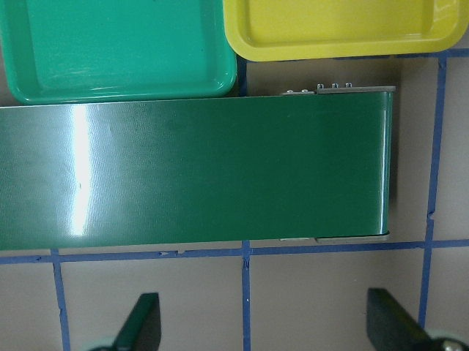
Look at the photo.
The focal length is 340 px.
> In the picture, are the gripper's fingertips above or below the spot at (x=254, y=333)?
above
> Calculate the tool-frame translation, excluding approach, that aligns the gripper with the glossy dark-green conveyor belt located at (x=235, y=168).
0.5 inches to the left / 1.7 inches up
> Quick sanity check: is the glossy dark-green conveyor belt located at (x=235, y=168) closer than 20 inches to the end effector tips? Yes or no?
yes
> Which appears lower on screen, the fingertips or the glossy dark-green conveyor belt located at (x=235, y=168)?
the fingertips
